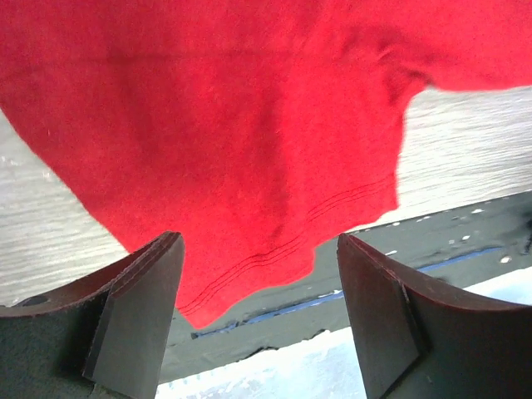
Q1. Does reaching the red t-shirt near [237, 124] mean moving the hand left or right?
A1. Left, judging by the image.

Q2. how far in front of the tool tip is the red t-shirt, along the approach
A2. Around 2.4 inches forward.

